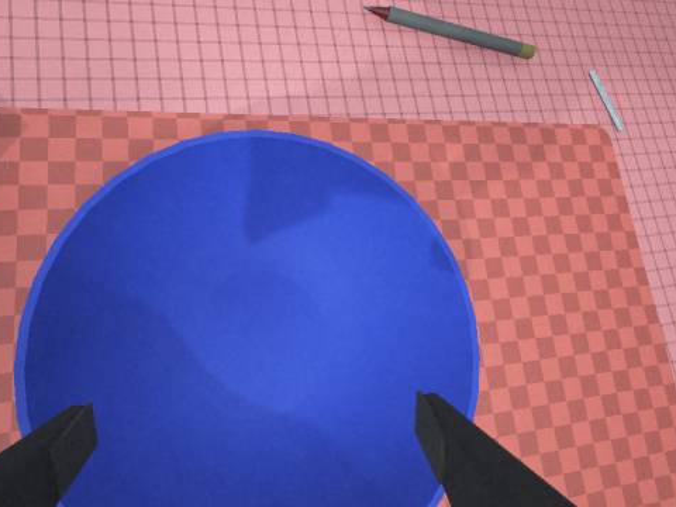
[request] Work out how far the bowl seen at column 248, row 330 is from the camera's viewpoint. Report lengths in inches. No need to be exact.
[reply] roughly 8 in
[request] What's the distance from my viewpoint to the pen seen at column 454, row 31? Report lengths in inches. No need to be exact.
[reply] roughly 11 in
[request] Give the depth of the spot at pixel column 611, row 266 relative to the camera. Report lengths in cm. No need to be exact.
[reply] roughly 28 cm
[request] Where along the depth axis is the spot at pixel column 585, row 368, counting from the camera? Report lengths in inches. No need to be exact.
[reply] roughly 10 in
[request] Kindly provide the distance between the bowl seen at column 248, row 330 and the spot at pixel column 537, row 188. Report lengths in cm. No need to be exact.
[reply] roughly 20 cm
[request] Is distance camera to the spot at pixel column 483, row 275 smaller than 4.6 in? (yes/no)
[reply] no
